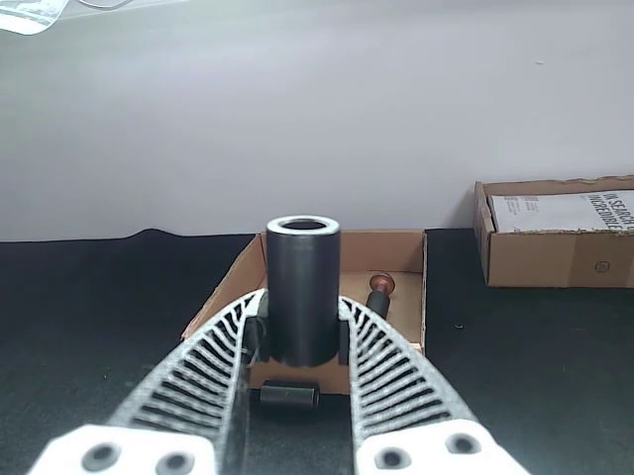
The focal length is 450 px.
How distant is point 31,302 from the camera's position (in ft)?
1.609

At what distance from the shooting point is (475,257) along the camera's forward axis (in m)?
0.415

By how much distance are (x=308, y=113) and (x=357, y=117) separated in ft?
0.165

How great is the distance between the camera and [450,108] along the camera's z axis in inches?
17.25

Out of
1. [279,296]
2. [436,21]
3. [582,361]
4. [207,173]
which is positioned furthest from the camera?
[207,173]

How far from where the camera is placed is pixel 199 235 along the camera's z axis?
1.855 feet

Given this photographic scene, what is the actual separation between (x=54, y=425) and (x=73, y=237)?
34.1 cm

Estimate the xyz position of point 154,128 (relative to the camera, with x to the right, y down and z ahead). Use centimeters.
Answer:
(-18.0, -11.7, 50.5)

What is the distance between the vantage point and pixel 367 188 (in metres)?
0.490

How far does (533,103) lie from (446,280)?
18.9 centimetres

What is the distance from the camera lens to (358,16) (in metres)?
0.415

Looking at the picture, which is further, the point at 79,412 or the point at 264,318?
the point at 79,412

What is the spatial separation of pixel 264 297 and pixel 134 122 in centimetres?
44.8

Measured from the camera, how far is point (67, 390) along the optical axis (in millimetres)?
350

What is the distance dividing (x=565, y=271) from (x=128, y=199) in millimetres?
476

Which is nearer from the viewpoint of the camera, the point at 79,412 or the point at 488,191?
the point at 79,412

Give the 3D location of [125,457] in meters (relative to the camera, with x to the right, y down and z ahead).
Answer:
(-0.030, 0.036, 0.072)

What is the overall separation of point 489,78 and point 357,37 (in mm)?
129

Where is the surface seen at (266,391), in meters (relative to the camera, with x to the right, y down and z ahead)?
(-0.031, 0.103, 0.293)

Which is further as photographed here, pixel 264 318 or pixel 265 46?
pixel 265 46

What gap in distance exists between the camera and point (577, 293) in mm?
345

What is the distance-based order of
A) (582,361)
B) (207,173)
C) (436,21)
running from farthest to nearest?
1. (207,173)
2. (436,21)
3. (582,361)

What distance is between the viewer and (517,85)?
16.51 inches
